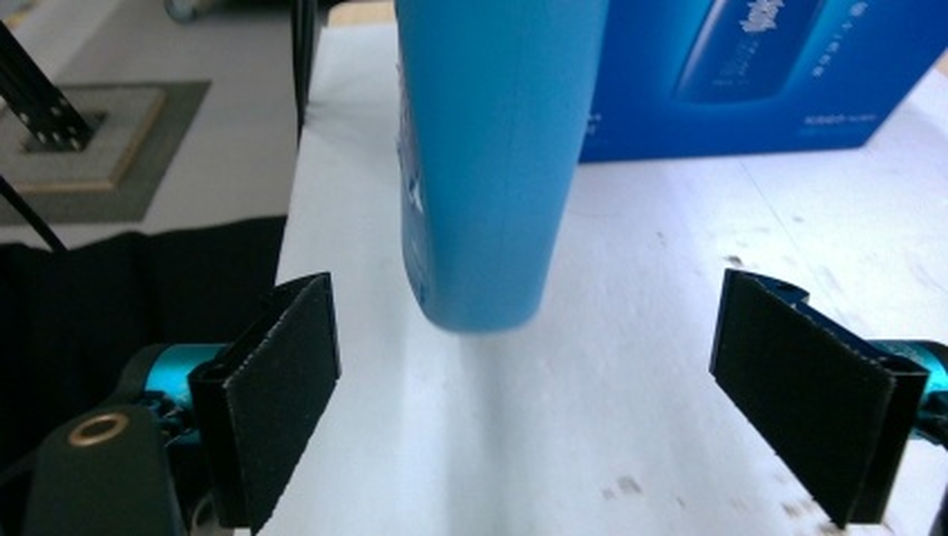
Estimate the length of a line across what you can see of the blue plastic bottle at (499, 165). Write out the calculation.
Physical span ≈ 4.2 cm
Edge pixels: (403, 165), (573, 165)
Span in the image = 573 − 403 = 170 px
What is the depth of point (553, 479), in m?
0.205
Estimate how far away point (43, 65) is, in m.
1.574
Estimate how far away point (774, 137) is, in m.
0.314
